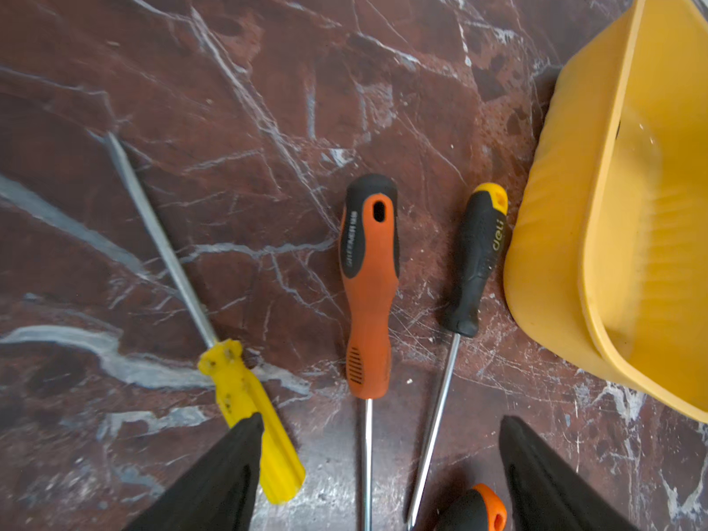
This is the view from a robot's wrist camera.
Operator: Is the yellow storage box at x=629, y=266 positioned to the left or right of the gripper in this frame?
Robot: Should be right.
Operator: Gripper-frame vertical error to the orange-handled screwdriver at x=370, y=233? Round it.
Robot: Shift 4cm up.
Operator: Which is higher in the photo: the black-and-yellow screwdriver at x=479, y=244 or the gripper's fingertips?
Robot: In the photo, the black-and-yellow screwdriver at x=479, y=244 appears higher than the gripper's fingertips.
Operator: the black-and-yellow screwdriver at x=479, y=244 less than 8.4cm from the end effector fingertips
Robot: no
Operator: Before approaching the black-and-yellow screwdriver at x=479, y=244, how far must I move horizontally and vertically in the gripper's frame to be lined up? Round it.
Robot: Move 6cm to the right and 2cm up.
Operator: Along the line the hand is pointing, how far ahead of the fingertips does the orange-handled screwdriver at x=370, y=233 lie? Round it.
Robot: 6cm.
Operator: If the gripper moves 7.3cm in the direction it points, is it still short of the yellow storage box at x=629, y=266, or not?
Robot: yes
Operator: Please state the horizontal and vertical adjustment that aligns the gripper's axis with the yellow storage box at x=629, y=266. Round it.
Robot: Move the gripper 21cm to the right and 3cm down.
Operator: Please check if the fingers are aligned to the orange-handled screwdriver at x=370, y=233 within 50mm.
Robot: yes
